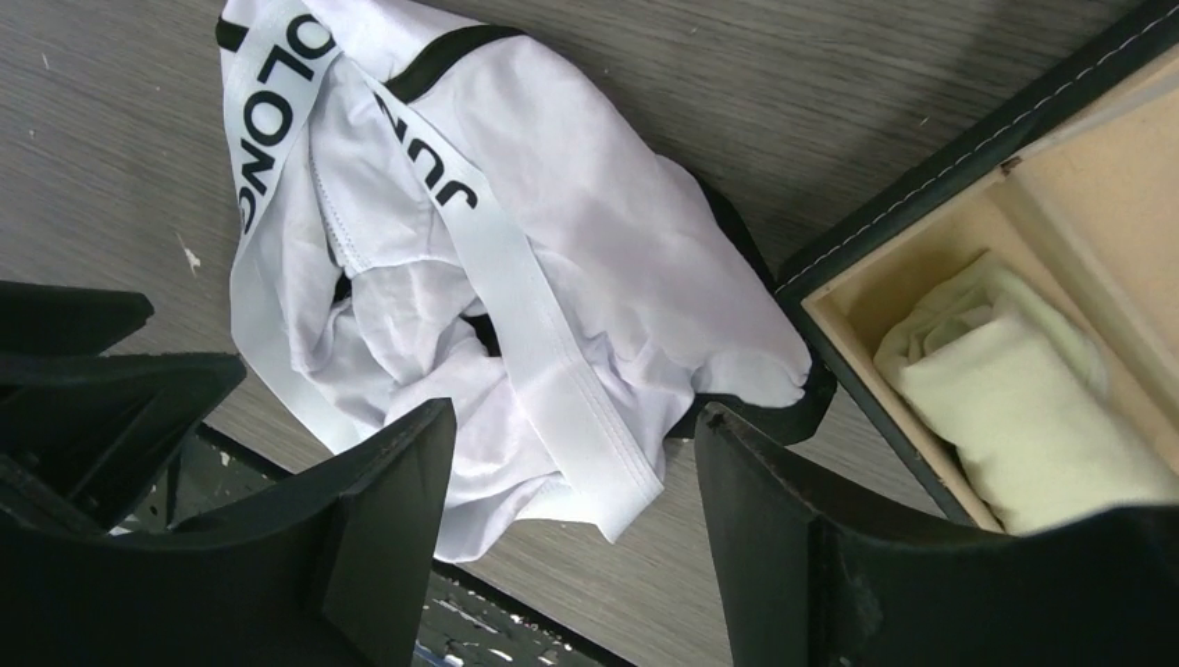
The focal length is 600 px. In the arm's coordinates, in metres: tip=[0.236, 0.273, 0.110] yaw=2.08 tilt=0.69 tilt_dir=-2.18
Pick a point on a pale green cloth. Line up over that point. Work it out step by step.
Pale green cloth: at (993, 367)
Where the gripper would land: (636, 346)
Gap right in the picture ≈ 0.101 m
Gap up in the picture ≈ 0.009 m, after correcting for the viewing angle (in raw pixels, the point is below the landing spot)
Picture right, in the arm's axes = (cos(yaw), sin(yaw)) = (cos(2.08), sin(2.08)) = (-0.487, 0.873)
Picture up, in the arm's axes = (-sin(yaw), cos(yaw)) = (-0.873, -0.487)
Move = gap right × picture right + gap up × picture up = 0.101 × (-0.487, 0.873) + 0.009 × (-0.873, -0.487) = (-0.057, 0.084) m
New position = tip + move = (0.236, 0.273) + (-0.057, 0.084) = (0.179, 0.357) m
Distance to move = √((-0.057)² + 0.084²) = 0.102 m
Lined up before moving (within 0.02 m)? 0.102 ≥ 0.02, so no
